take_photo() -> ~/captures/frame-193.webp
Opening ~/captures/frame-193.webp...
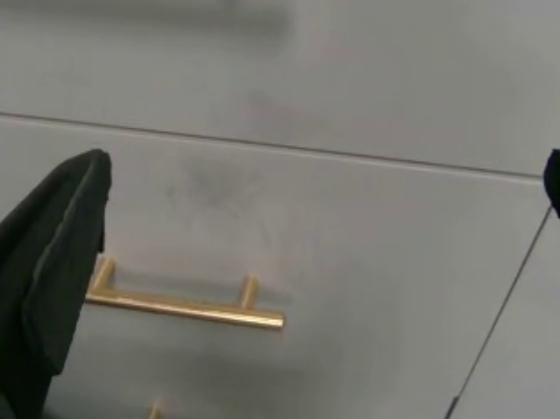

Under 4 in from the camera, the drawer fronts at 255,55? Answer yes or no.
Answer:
no
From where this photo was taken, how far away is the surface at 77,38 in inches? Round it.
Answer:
around 9 in
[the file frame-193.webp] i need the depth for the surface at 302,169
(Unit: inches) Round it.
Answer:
around 11 in
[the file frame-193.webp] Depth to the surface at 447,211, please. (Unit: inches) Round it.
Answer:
around 12 in
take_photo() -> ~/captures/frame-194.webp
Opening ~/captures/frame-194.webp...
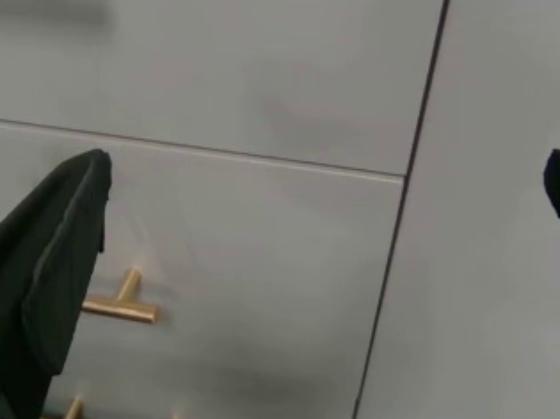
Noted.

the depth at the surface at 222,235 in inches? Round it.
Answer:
around 12 in
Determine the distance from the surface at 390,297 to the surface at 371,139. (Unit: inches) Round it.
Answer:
around 5 in
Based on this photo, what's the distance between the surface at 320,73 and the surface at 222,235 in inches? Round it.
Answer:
around 5 in
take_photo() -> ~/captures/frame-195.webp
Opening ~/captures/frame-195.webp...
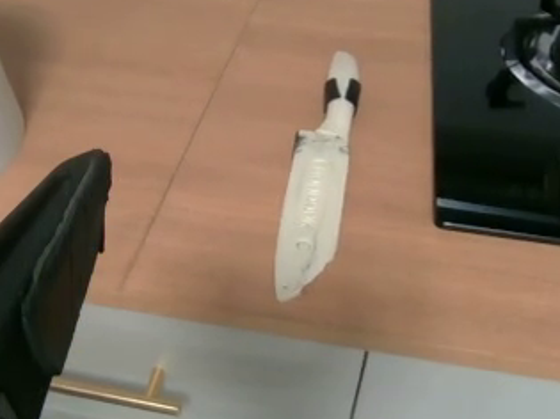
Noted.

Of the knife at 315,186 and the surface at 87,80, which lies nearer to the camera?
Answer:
the knife at 315,186
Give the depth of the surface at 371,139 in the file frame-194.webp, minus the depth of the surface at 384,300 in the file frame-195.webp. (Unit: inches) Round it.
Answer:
-4 in
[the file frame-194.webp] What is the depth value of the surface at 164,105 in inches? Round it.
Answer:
around 10 in
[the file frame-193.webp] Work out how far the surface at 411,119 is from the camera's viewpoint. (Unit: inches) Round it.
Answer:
around 10 in
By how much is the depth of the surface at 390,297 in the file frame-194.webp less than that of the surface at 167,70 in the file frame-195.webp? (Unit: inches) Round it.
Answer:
7 in
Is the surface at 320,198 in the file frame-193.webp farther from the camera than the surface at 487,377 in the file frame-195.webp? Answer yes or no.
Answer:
no
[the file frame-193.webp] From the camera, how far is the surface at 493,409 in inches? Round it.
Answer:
around 18 in
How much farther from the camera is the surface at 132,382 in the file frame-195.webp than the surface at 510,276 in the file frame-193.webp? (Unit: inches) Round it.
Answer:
6 in
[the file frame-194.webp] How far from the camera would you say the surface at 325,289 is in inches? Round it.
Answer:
around 13 in
